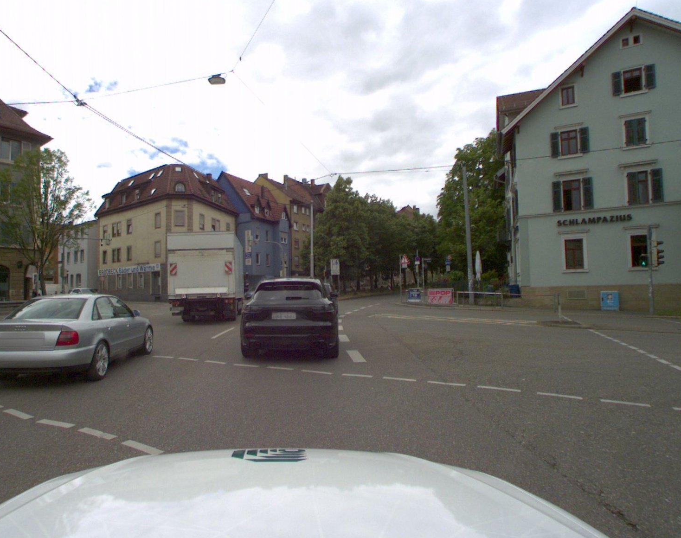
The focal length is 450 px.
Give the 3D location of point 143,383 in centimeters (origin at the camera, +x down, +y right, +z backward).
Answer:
(172, -301, -636)

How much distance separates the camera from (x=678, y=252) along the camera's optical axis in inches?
1094

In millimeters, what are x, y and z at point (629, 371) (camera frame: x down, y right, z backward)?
(1705, 4671, -8445)

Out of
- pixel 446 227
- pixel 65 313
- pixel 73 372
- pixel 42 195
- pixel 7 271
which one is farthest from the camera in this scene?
pixel 446 227

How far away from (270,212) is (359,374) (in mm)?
57690

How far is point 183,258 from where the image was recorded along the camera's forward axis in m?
15.9

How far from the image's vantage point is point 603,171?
95.9ft

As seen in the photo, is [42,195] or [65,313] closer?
[65,313]

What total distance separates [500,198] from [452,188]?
5.46m

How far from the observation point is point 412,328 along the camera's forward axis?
14950mm

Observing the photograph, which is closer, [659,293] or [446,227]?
[659,293]

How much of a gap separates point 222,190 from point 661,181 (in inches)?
1627

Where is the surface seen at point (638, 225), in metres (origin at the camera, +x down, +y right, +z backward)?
(-2.36, 16.05, -28.40)

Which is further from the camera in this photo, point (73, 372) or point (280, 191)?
point (280, 191)

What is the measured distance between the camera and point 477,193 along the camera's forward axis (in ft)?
166

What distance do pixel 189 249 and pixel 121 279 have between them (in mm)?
43554

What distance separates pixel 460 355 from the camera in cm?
955

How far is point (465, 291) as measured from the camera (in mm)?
29031

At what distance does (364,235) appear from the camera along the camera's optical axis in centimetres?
4767

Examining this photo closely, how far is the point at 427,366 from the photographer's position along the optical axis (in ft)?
27.2

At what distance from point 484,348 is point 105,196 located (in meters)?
55.1

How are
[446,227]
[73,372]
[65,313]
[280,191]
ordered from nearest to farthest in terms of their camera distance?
[73,372] → [65,313] → [446,227] → [280,191]

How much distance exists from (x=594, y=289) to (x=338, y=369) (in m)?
25.4
